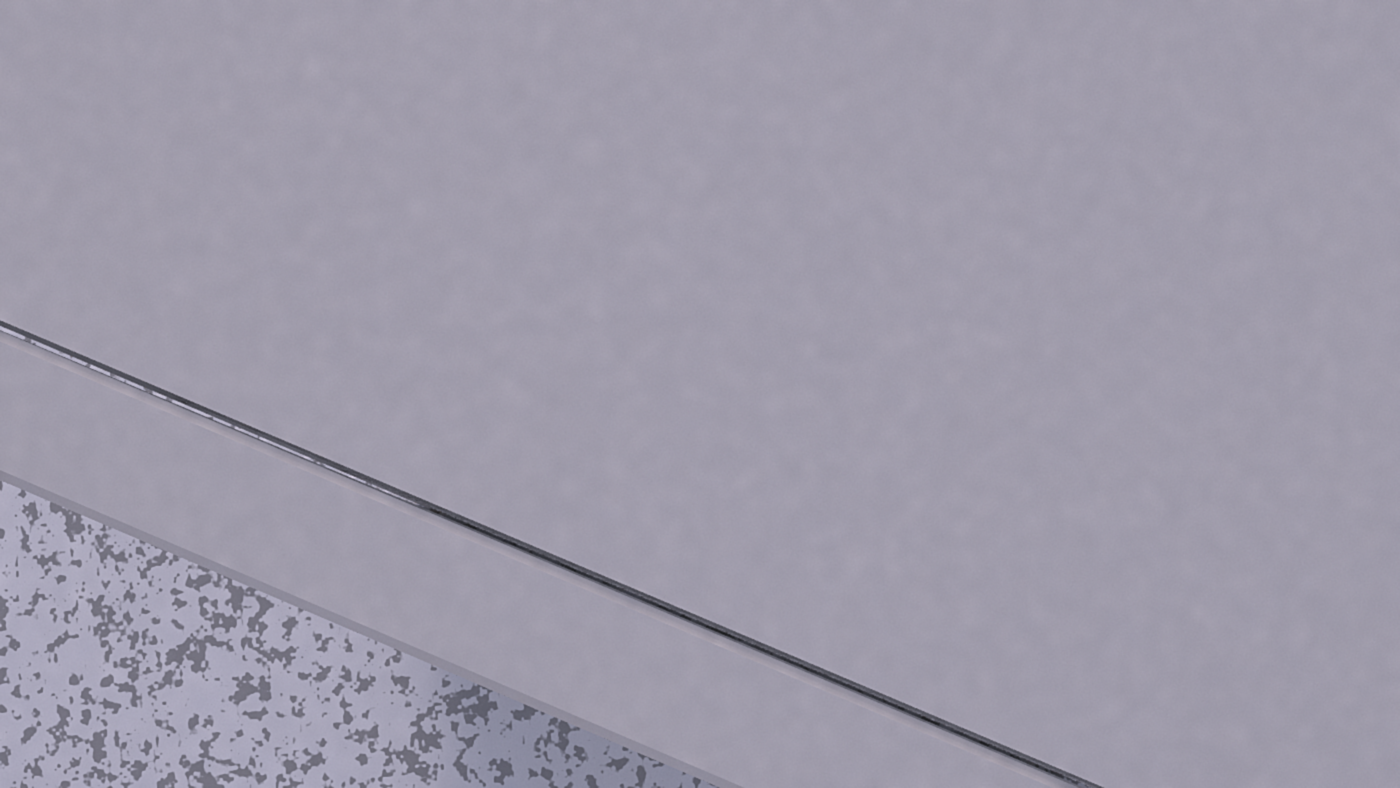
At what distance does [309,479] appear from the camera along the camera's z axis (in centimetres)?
25.4

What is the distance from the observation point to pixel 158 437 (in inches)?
10.04

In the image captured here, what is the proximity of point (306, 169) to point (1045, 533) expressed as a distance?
0.084 metres

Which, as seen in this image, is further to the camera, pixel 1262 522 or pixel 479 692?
pixel 479 692

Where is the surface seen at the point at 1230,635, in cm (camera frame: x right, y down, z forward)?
(5.3, 2.4, 25.1)

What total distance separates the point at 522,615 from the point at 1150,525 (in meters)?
0.064

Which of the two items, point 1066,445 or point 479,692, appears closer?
point 1066,445

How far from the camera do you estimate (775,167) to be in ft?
0.843

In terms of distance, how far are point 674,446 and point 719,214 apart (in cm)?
2.4

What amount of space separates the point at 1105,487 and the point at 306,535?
8.1 cm

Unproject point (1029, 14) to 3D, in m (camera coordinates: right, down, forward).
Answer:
(0.034, -0.039, 0.258)

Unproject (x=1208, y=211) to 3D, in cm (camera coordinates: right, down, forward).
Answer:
(5.2, -1.9, 25.6)

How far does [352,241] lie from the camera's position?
0.257 metres

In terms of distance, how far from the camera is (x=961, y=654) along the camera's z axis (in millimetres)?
252

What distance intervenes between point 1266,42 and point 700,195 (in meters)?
0.060

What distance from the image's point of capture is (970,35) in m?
0.258

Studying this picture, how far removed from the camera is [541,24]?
0.849 ft

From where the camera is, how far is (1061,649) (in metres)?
0.252

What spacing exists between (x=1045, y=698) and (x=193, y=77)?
10.8 cm

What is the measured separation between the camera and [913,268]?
25.6cm

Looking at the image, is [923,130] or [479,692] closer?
[923,130]
